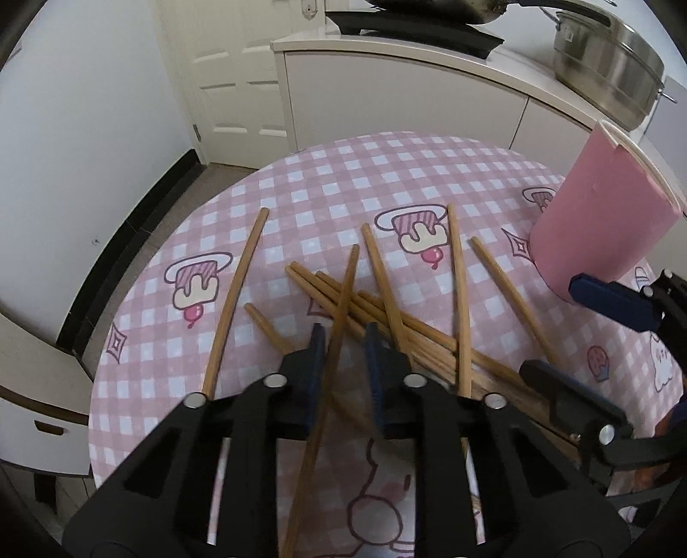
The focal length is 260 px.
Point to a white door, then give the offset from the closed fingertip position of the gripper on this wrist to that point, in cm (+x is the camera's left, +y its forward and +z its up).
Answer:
[232, 77], offset (48.7, 72.5, 84.1)

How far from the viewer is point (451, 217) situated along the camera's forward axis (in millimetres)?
175

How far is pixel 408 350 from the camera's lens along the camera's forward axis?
127mm

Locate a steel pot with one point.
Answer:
(610, 60)

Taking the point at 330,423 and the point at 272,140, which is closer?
the point at 330,423

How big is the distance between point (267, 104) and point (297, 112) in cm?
71.8

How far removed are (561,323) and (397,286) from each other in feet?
0.394

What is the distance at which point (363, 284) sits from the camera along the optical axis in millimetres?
151

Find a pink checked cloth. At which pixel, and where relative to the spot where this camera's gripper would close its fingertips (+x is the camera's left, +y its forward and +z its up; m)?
(326, 180), offset (0.014, 0.069, 0.100)

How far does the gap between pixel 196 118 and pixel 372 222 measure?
144.3 cm

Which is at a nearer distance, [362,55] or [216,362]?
[216,362]

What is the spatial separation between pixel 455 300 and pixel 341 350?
0.233 ft

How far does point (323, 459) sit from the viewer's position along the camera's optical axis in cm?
10.1

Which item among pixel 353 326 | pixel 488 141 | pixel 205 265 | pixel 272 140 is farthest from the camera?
pixel 272 140

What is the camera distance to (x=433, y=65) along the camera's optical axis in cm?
27.3

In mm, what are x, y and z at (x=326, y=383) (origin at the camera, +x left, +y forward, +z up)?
(9, 120, -58)

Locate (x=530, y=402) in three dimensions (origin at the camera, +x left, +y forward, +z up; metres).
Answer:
(-0.105, 0.108, -0.078)

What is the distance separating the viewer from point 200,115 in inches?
42.48

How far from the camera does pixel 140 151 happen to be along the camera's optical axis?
95.6cm

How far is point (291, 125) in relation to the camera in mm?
446
